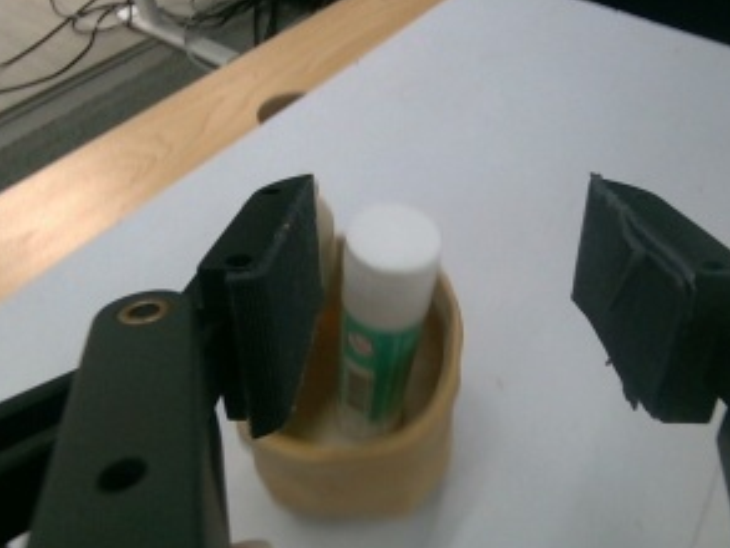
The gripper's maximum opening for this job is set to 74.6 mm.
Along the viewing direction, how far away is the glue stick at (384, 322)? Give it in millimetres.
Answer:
Approximately 146 mm.
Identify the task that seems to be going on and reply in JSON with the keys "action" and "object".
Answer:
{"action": "grasping or placing", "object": "glue stick in a tan container"}
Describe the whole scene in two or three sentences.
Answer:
A dark two-fingered gripper is open over a white surface, with a tan container near its left finger. A white-capped stick with a green label stands upright inside the container. Light wood and some loose cables are visible in the upper left background.
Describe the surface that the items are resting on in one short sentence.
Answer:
The items rest on a smooth white surface with a light wood edge or tabletop beside it.
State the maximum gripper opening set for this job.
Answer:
74.6 mm
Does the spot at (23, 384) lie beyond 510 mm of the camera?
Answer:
No.
